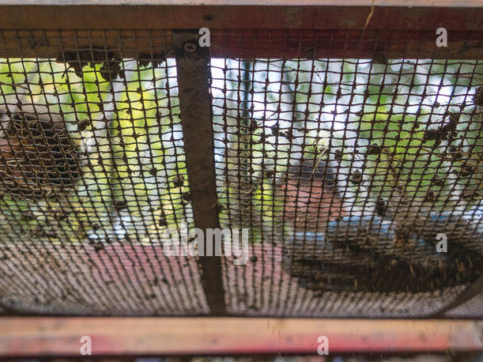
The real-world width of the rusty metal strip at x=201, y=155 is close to 0.03m.
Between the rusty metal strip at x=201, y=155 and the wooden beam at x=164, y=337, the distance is 0.55m.
